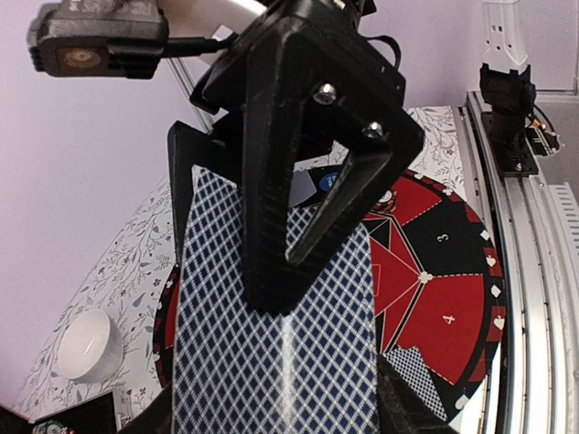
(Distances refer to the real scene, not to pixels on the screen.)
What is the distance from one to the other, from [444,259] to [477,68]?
19.77 inches

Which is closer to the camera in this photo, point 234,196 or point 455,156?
point 234,196

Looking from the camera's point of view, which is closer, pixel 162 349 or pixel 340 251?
pixel 340 251

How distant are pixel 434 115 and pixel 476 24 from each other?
0.24 meters

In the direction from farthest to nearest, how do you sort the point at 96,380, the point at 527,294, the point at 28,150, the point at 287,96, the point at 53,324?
the point at 53,324, the point at 28,150, the point at 96,380, the point at 527,294, the point at 287,96

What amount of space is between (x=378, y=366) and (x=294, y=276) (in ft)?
0.12

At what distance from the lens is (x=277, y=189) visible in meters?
0.08

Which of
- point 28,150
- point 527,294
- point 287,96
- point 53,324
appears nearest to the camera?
point 287,96

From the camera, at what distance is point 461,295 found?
11.92 inches

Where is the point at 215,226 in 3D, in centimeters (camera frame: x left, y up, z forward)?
(2.2, -0.3, 8.9)

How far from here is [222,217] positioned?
0.09 m

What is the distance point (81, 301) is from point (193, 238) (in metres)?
0.61

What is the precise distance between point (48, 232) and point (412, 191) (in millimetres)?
677

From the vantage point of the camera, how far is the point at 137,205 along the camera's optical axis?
2.337ft

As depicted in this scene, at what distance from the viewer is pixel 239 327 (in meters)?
0.08

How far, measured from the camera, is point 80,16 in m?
0.07

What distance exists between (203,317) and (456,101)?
0.76 m

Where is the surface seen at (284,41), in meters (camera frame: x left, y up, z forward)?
(0.001, 0.046, 0.074)

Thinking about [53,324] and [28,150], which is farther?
[53,324]

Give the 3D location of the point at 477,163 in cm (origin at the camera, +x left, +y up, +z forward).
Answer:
(-31.4, 8.9, 45.0)

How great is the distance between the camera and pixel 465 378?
0.24 metres

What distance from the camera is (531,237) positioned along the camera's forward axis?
0.31 meters

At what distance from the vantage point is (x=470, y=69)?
1.870 ft
